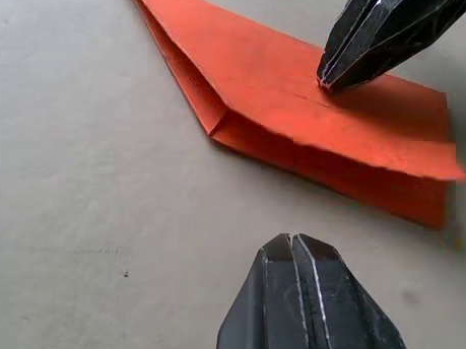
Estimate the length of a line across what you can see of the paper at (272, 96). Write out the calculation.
Actual size ≈ 10.7 cm
Endpoints: (161, 52), (464, 173)
Apparent size = √((464 − 161)² + (173 − 52)²) = 326 px
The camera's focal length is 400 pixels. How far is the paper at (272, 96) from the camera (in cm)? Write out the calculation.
Distance from the camera = focal length × actual size ÷ apparent size = 400 × 10.7 ÷ 326 = 13.1 cm
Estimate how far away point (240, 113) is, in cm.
11.8
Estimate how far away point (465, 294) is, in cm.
11.3
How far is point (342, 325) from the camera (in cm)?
6.2
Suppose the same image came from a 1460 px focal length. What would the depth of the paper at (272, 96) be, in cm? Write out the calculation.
Distance from the camera = focal length × actual size ÷ apparent size = 1460 × 10.7 ÷ 326 = 47.9 cm
